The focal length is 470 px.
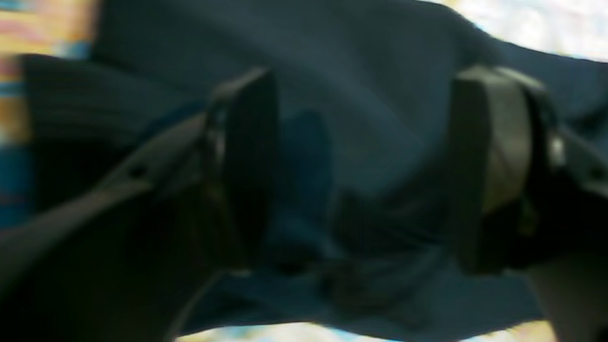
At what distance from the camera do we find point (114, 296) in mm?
79

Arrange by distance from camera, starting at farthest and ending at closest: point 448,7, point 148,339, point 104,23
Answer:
point 448,7, point 104,23, point 148,339

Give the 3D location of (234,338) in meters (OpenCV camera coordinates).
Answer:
(-0.031, 0.079, 0.240)

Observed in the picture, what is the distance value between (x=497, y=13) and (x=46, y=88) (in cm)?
23.2

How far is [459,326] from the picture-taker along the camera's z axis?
0.269 m

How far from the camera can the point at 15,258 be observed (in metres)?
0.068

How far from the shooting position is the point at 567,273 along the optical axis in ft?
0.261

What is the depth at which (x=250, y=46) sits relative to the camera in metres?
0.220

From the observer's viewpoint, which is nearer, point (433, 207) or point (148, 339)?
point (148, 339)

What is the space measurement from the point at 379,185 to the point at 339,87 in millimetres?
54

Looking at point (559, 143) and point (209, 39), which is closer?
point (559, 143)

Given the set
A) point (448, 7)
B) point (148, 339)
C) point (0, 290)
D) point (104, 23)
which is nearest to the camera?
point (0, 290)

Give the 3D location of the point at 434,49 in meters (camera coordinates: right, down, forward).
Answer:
(0.070, -0.066, 0.243)

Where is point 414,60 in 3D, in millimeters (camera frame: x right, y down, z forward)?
(58, -59, 242)

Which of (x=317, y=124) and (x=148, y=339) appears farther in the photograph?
(x=317, y=124)

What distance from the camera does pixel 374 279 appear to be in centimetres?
24.4

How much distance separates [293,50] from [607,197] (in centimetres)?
17.7

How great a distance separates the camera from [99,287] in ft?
0.251

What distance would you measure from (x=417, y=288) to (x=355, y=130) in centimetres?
9.1

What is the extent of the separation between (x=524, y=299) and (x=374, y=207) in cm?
12.2

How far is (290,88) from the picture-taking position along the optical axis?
0.741 ft

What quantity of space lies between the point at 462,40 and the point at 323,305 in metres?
0.158

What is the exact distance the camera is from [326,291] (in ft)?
0.788
